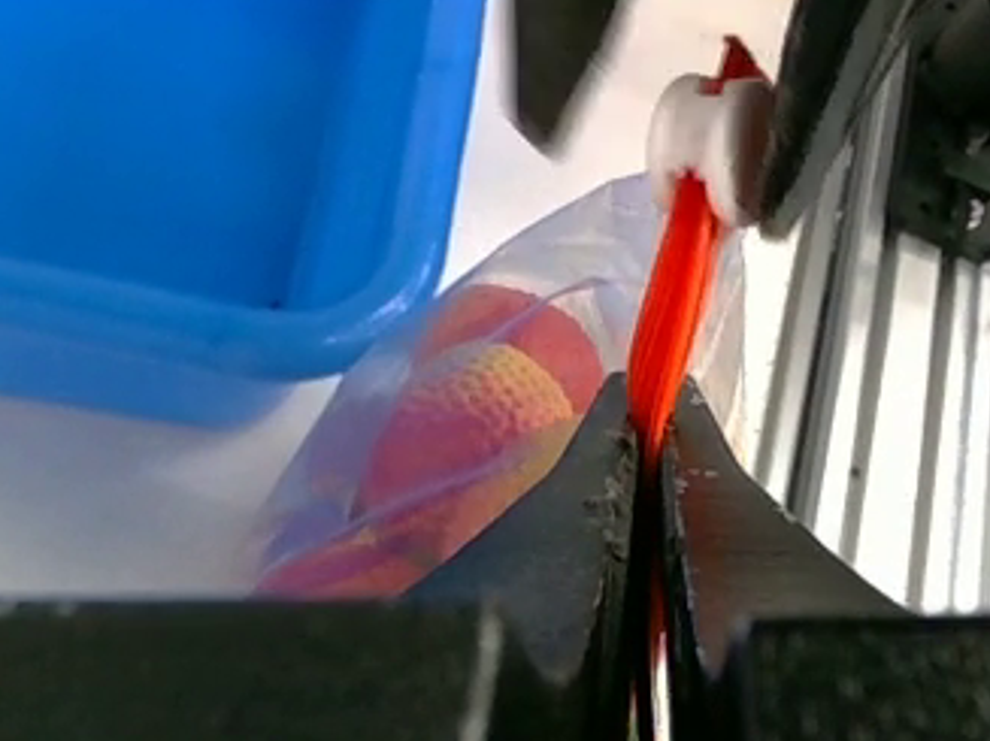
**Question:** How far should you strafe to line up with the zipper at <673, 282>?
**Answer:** Right 0.3 centimeters.

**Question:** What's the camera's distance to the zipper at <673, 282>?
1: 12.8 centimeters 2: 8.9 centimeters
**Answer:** 1

